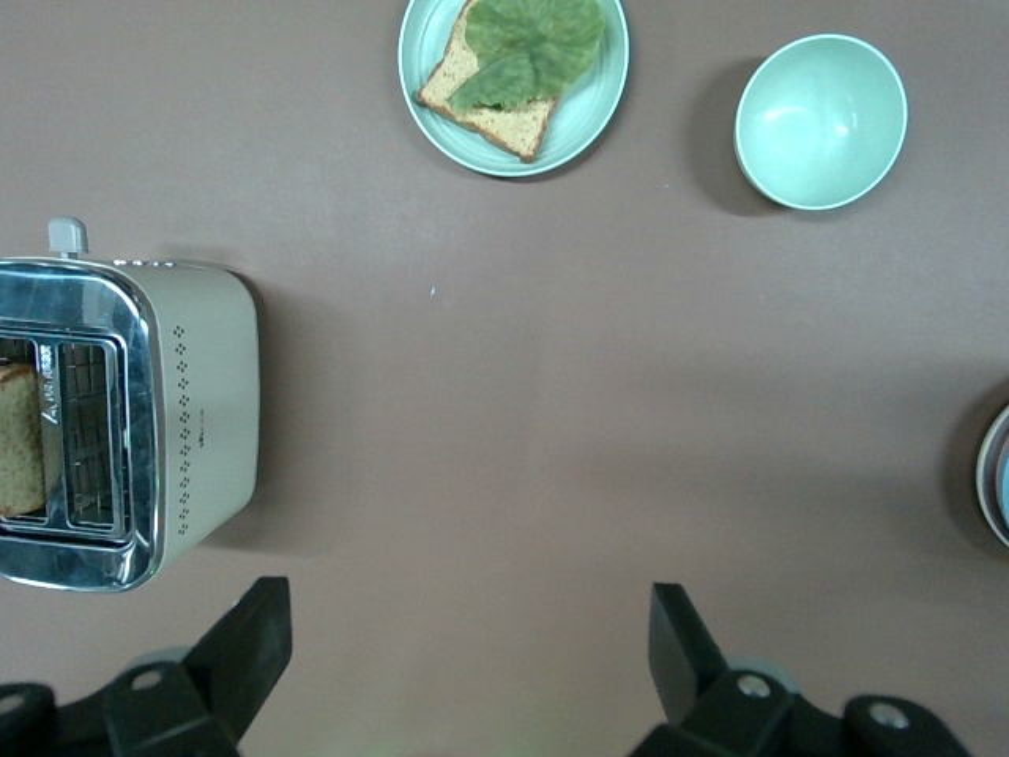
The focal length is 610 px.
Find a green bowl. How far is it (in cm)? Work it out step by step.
Pixel: (822, 117)
Edges: (821, 35), (821, 208)
Size in pixels = 208 - 35 = 173 px
True size: about 13.5 cm
Depth = focal length * true size / size in pixels = 610 * 13.5 / 173 = 47.6 cm
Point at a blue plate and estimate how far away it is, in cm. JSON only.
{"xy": [584, 114], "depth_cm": 54.0}
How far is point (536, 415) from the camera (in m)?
0.597
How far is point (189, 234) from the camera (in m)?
0.585
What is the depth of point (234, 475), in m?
0.561
